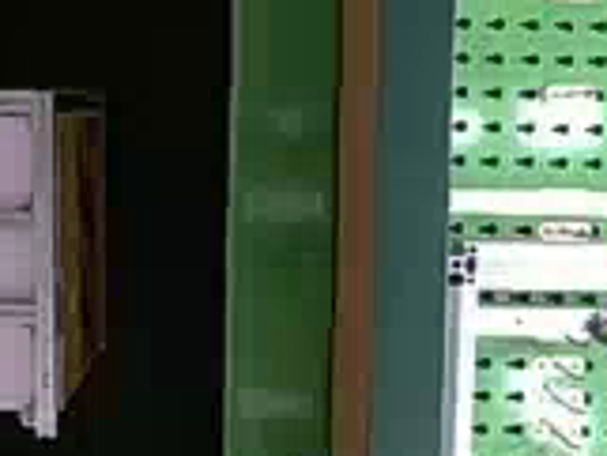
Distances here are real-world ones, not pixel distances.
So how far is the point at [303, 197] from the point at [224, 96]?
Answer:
approx. 80.3 cm
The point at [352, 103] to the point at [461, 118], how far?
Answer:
approx. 80.2 cm
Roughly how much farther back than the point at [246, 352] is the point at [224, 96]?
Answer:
approx. 76.6 cm
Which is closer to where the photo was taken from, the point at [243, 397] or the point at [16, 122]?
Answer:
the point at [243, 397]
